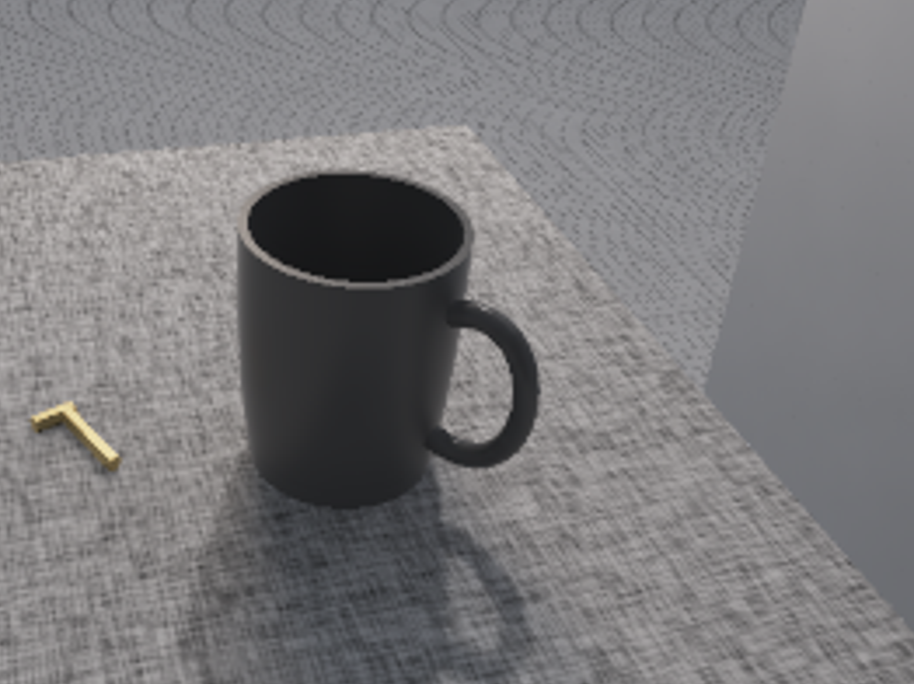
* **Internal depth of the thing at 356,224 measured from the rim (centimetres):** 10 centimetres
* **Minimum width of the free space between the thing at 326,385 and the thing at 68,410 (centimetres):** 5 centimetres
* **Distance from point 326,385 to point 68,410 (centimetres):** 13 centimetres
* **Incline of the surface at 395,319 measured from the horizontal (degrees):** 90°
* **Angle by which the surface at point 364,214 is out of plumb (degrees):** 0°
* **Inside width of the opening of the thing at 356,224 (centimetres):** 8 centimetres
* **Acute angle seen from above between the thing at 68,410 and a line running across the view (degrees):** 47°
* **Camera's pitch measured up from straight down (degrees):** 55°
